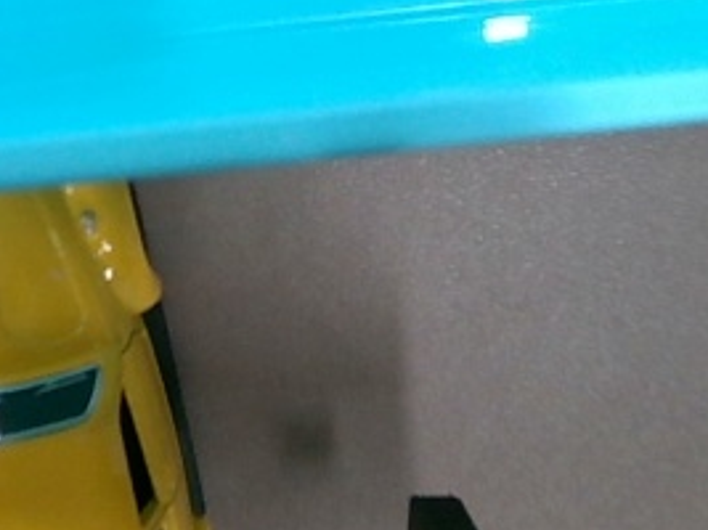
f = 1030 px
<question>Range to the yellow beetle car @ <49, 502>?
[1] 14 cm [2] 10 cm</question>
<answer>[1] 14 cm</answer>
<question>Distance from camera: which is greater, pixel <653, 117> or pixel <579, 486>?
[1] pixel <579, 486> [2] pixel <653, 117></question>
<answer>[1] pixel <579, 486></answer>
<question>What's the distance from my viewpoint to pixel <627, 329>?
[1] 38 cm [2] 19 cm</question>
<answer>[2] 19 cm</answer>
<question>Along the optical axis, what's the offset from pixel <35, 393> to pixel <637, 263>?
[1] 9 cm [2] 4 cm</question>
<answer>[2] 4 cm</answer>
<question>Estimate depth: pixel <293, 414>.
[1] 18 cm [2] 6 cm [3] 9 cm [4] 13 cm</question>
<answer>[1] 18 cm</answer>
